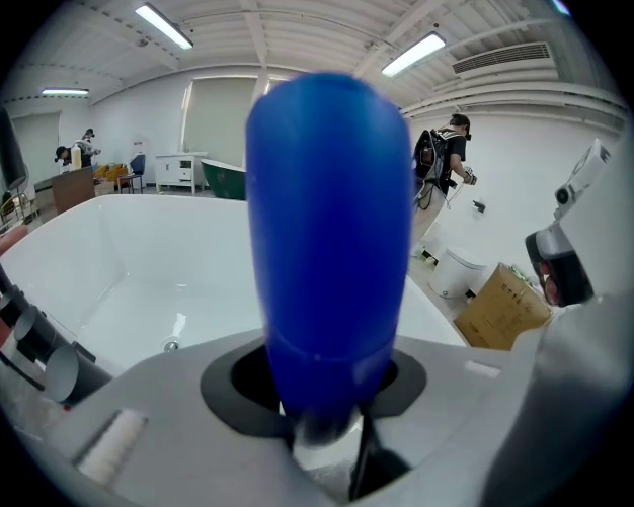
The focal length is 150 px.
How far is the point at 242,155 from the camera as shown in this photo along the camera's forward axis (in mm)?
2704

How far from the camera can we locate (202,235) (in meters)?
0.60

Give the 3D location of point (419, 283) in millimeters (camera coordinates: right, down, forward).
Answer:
(1182, 354, 1545)

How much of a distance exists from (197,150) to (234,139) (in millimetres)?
875

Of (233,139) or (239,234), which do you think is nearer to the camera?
(239,234)

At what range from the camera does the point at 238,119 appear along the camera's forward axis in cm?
229.8

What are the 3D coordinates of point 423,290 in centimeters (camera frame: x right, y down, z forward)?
(115.7, 41.0, 143.2)

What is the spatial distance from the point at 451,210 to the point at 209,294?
10.569ft

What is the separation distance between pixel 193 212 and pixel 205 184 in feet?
10.32

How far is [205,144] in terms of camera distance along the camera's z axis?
237.1 cm

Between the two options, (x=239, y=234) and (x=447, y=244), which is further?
(x=447, y=244)

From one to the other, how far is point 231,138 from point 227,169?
42.19 inches

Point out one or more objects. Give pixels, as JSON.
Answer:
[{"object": "bottle", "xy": [326, 228]}]

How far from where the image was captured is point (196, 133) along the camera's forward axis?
2.20 meters

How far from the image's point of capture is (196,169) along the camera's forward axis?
7.502ft

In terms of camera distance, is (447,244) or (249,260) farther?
(447,244)

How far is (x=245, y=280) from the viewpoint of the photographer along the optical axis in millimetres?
715

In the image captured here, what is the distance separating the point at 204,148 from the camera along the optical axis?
94.84 inches
